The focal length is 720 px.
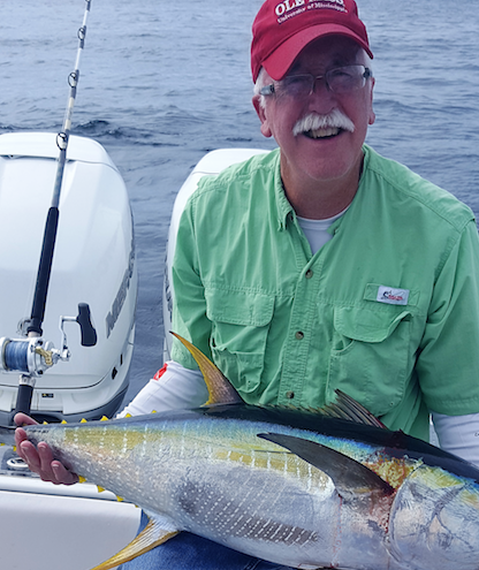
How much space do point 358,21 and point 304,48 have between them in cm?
18

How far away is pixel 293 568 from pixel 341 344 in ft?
1.69

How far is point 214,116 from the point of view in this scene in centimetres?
1469

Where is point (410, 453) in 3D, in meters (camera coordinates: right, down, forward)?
(0.33, 0.33, 1.40)

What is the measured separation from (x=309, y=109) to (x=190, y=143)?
1078 centimetres

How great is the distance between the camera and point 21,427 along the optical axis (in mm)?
1637

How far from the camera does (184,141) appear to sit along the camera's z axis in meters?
12.4

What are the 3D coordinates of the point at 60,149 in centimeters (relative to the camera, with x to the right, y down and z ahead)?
(-77, -59, 311)

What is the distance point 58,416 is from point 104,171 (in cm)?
133

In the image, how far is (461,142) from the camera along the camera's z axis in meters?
12.6

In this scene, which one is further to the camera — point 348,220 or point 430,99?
point 430,99

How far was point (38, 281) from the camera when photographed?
8.27 ft

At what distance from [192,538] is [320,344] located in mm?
549

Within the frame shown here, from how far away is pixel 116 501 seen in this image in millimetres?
1946

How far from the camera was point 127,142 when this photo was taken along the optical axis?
11947 mm

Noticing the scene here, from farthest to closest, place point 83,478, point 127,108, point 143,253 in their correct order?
point 127,108, point 143,253, point 83,478

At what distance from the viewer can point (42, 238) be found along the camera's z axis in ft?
9.90

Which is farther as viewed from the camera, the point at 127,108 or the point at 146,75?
the point at 146,75

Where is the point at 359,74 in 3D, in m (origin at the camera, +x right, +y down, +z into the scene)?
(0.29, -0.51, 1.73)

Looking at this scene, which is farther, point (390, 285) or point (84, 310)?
point (84, 310)

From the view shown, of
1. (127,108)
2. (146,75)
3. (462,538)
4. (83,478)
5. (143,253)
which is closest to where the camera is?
(462,538)

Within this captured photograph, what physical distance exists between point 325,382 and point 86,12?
2608 mm

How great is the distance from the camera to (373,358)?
1.72 meters
